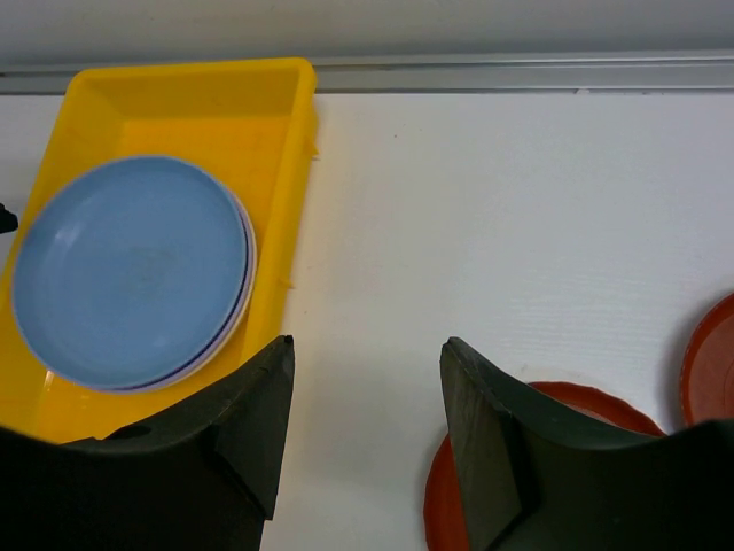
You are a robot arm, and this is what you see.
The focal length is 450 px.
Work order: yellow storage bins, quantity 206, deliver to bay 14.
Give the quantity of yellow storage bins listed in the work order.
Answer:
206 bins
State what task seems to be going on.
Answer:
Sorting plates, perhaps into a bin
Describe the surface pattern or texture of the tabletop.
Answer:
The tabletop is plain white and smooth-looking, with no bold pattern.
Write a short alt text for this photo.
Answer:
A gripper's view of a white surface with a yellow bin holding a blue plate, and reddish-brown round dishes nearby.
I want to know how far the metal edge rail at (x=482, y=74) is from the camera. Roughly is fine.
Answer:
0.42 meters.
